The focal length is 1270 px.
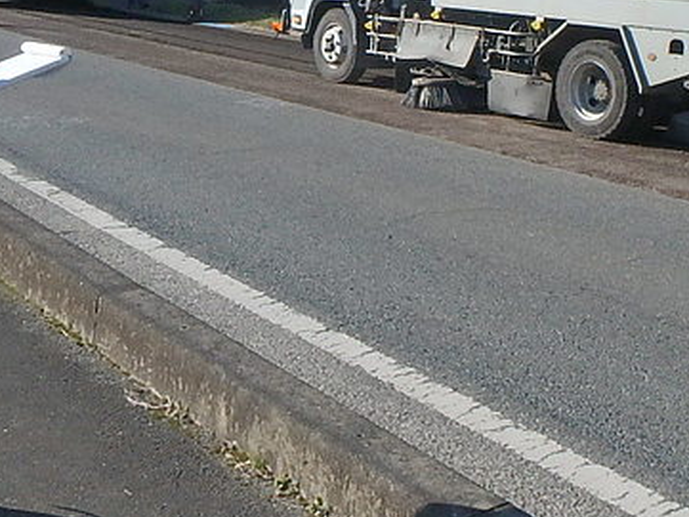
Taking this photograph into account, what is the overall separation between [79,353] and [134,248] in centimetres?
173

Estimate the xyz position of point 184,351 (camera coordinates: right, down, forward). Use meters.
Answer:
(-0.54, 0.31, 4.47)

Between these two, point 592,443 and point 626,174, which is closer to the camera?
point 592,443

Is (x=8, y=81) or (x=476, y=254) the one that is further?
(x=476, y=254)

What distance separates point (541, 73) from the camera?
39.6ft

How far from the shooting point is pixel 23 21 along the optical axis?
72.0 ft

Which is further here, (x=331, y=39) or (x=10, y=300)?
(x=331, y=39)

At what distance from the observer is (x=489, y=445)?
4.28 meters

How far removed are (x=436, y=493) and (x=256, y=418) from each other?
0.82 meters

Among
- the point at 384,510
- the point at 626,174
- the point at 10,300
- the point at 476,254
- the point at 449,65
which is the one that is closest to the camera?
the point at 384,510

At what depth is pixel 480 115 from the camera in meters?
12.7

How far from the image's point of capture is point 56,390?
4720 mm

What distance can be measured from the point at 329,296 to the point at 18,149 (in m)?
4.42

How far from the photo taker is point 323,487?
373 centimetres

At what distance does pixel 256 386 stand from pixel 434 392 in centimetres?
90

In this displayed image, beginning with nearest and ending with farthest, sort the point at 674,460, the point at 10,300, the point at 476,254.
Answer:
the point at 674,460, the point at 10,300, the point at 476,254

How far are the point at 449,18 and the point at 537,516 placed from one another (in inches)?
391

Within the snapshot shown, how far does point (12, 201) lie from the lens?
25.5 ft

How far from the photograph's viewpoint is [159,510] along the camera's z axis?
379cm

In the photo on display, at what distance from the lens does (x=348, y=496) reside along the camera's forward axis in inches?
143

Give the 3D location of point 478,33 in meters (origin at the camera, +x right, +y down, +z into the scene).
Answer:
(1.33, -2.25, 12.46)

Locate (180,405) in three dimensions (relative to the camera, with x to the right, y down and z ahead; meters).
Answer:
(-0.55, 0.49, 4.47)

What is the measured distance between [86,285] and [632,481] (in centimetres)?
237
